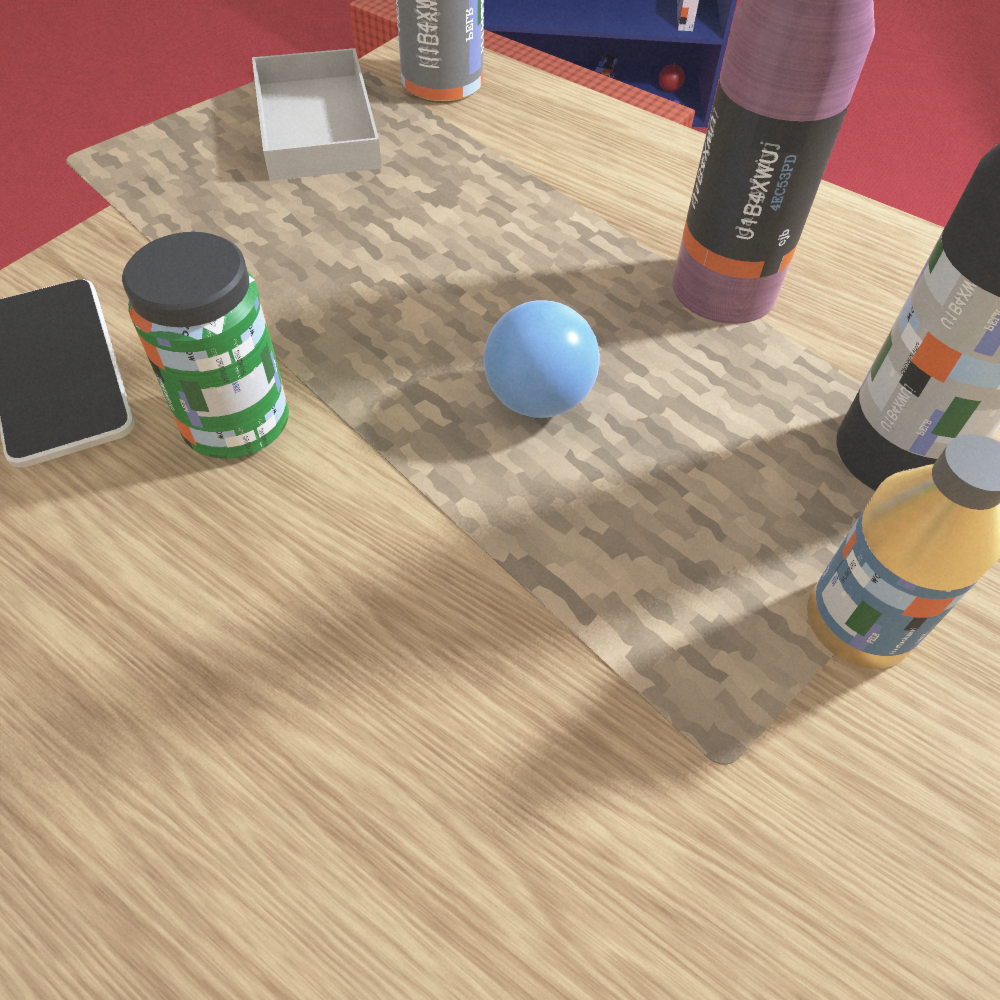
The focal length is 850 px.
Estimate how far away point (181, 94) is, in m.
2.337
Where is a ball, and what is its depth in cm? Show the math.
Location: (541, 359)
Edges: (542, 300), (542, 417)
Apparent size = 417 - 300 = 117 px
Real size ~ 6.8 cm
Distance from the camera = focal length * real size / apparent size = 850 * 6.8 / 117 = 49.4 cm
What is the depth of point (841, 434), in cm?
52.8
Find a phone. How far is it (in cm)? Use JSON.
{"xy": [58, 375], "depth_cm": 54.4}
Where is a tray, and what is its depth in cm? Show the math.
Location: (315, 114)
Edges: (259, 119), (370, 107)
Apparent size = sqrt((370 - 259)**2 + (119 - 107)**2) = 112 px
Real size ~ 9.5 cm
Distance from the camera = focal length * real size / apparent size = 850 * 9.5 / 112 = 72.1 cm
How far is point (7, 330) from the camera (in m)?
0.567
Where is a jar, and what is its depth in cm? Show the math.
Location: (207, 342)
Edges: (165, 236), (257, 450)
Apparent size = sqrt((257 - 165)**2 + (450 - 236)**2) = 233 px
Real size ~ 12.9 cm
Distance from the camera = focal length * real size / apparent size = 850 * 12.9 / 233 = 47.1 cm
